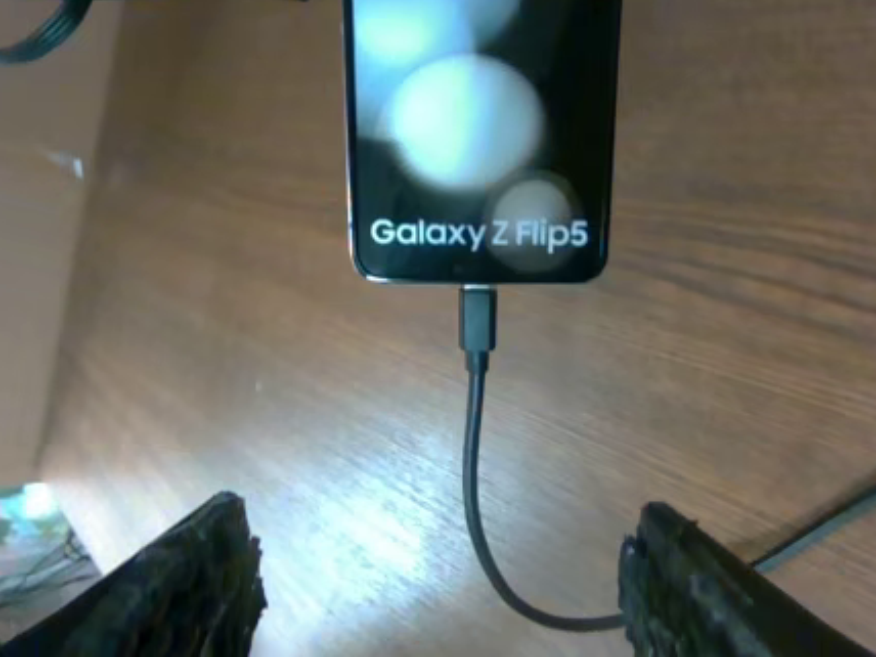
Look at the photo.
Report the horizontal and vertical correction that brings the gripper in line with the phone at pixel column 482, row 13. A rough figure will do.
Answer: Jog 1 cm to the right and 6 cm up.
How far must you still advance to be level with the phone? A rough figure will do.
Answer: About 11 cm, forward only.
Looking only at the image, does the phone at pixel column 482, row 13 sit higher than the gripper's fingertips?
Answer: Yes.
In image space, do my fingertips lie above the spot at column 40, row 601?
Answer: Yes.
